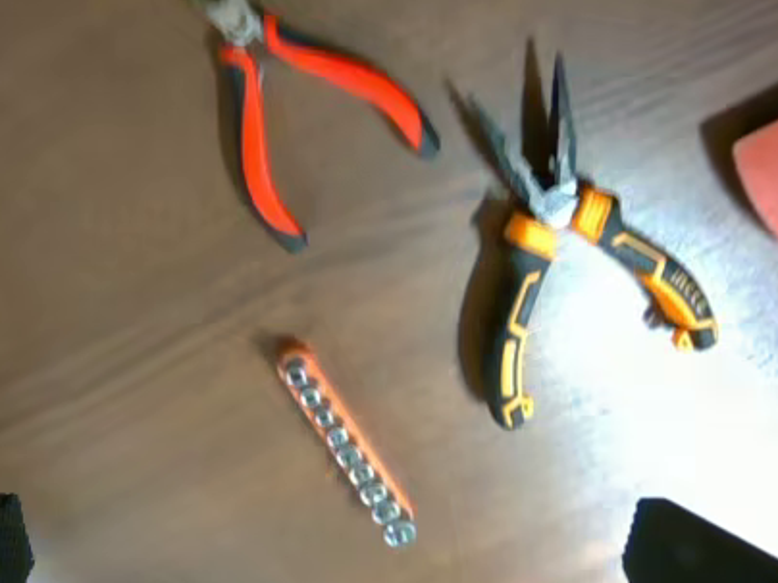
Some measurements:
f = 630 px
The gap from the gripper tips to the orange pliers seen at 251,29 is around 18.8 cm.
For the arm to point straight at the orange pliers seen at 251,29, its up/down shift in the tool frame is 6.6 cm up.
